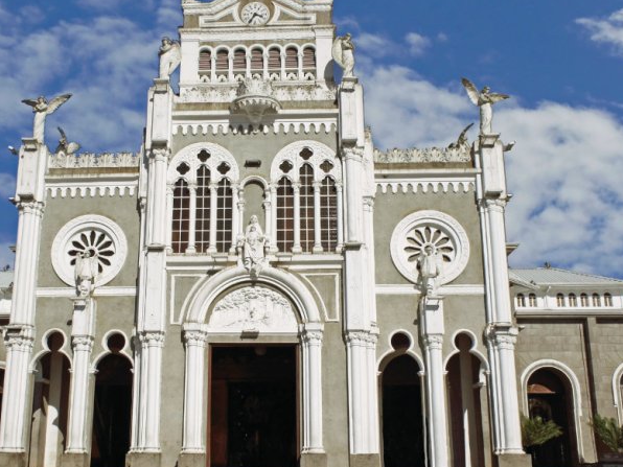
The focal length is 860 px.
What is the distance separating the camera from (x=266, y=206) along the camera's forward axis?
30.0 metres

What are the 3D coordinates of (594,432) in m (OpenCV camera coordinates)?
(10.52, 7.39, 32.50)

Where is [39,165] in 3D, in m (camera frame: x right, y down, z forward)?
(-9.80, -2.45, 30.85)

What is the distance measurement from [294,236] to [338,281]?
2266mm

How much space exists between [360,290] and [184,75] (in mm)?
11173

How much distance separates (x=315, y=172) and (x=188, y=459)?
10606 millimetres

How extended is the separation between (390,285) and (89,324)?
10.3 meters

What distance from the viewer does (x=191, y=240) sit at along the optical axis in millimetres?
29669

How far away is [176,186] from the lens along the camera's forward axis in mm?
30530

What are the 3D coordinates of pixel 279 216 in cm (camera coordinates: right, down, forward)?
(-111, -58, 3009)

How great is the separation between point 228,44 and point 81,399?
14.4 meters

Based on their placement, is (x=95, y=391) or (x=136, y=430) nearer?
(x=136, y=430)

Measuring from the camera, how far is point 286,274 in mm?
28875

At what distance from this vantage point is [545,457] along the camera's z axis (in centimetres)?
3392

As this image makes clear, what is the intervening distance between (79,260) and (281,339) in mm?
7467

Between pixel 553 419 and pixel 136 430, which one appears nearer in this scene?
pixel 136 430

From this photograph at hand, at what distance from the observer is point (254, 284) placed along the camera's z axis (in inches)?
1144

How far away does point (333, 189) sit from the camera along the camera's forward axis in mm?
30261

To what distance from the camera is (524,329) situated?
34038 mm

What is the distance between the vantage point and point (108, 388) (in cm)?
3354
